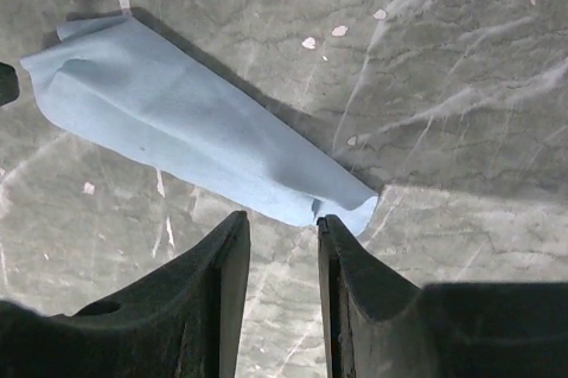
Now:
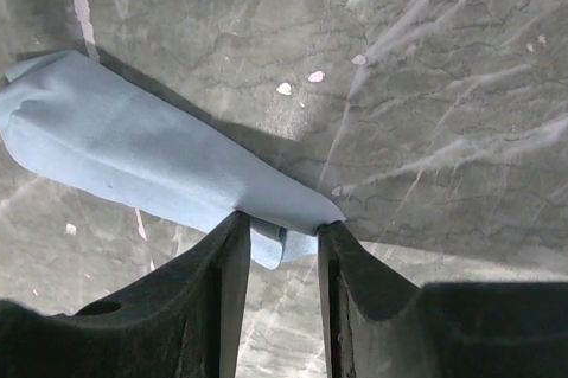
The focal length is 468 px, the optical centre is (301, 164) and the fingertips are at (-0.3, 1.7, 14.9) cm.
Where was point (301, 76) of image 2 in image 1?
[325, 30]
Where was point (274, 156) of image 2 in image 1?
[295, 108]
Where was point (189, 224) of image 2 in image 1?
[213, 190]
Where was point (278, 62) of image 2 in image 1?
[304, 17]
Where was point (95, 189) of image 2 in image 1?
[125, 150]
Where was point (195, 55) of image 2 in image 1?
[226, 11]
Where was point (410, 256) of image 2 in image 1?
[418, 202]
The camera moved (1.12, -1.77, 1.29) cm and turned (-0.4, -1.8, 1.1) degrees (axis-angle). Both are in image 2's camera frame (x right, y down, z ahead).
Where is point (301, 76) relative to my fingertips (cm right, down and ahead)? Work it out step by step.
Same point in image 1: (325, 30)
Lens distortion: small
Corrected for the turn = (325, 30) rotated by (0.4, 1.8, -1.1) degrees = (337, 26)
Disparity in y = 26 - 76 = -50 px
Pixels from centre = 26 - 164 = -138 px
Depth = (focal length × move down - pixels from centre × move ahead) / disparity = (468 × (-1.77) - (-138) × 1.29) / (-50) = (-828.36 - (-178.02)) / (-50) = -650.34 / (-50) = 13.0 cm
Right of the camera = (x - centre x) × depth / focal length = (301 - 301) × 13.0 / 468 = 0.0 cm
Down from the camera = (y - centre y) × depth / focal length = (76 - 164) × 13.0 / 468 = -2.4 cm
Offset = (right, down, depth) - fingertips = (0.0, -2.4, 13.0) - (-0.3, 1.7, 14.9) = (0.3, -4.1, -1.9) cm
Would closing now pinch that exact spot? no
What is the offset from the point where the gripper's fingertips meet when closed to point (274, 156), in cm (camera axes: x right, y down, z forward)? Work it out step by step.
Same point in image 1: (295, 108)
Lens distortion: small
Corrected for the turn = (295, 108) rotated by (0.4, 1.8, -1.1) degrees = (309, 105)
Disparity in y = 105 - 156 = -51 px
Pixels from centre = 105 - 164 = -59 px
Depth = (focal length × move down - pixels from centre × move ahead) / disparity = (468 × (-1.77) - (-59) × 1.29) / (-51) = (-828.36 - (-76.11)) / (-51) = -752.25 / (-51) = 14.8 cm
Right of the camera = (x - centre x) × depth / focal length = (274 - 301) × 14.8 / 468 = -0.9 cm
Down from the camera = (y - centre y) × depth / focal length = (156 - 164) × 14.8 / 468 = -0.3 cm
Offset = (right, down, depth) - fingertips = (-0.9, -0.3, 14.8) - (-0.3, 1.7, 14.9) = (-0.6, -2.0, -0.1) cm
Would closing now pinch that exact spot? maybe
